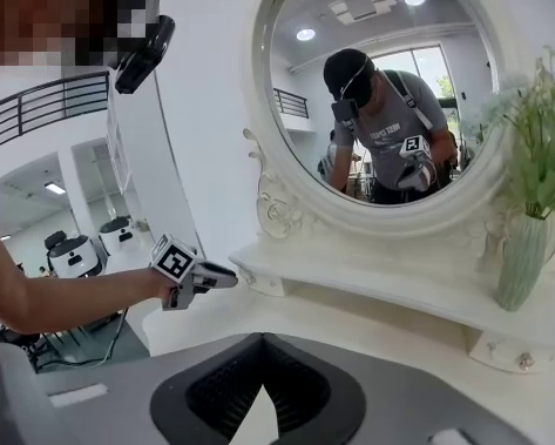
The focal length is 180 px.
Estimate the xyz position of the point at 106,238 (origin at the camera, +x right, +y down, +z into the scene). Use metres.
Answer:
(-1.959, 0.136, 1.528)

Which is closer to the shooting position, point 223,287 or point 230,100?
point 223,287

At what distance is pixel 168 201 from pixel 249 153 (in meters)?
0.70

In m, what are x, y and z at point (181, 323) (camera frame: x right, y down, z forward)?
(-0.248, 0.257, 0.376)

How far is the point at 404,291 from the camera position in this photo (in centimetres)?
24.2

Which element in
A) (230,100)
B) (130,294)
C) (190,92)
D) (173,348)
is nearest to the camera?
(130,294)

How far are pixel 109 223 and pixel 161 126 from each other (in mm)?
1638

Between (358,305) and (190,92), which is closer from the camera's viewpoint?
(358,305)

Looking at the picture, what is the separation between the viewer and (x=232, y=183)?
24.40 inches

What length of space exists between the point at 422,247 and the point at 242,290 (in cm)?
44.8

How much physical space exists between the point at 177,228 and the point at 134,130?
601 millimetres

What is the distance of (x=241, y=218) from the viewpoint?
2.176ft

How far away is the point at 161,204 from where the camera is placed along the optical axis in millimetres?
879

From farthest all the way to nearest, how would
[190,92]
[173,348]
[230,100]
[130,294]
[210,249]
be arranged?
[210,249] > [190,92] > [230,100] > [173,348] > [130,294]

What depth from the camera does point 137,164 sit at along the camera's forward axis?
77.4 centimetres

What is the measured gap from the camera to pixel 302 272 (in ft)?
1.16

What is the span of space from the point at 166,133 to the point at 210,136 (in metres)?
0.51

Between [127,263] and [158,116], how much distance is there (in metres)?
0.96

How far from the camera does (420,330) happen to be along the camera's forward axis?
24.1cm

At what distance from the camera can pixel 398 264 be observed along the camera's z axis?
1.043ft

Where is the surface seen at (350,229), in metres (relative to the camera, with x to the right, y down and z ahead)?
(0.154, 0.013, 0.364)

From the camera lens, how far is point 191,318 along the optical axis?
390mm

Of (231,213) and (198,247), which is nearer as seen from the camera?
(231,213)
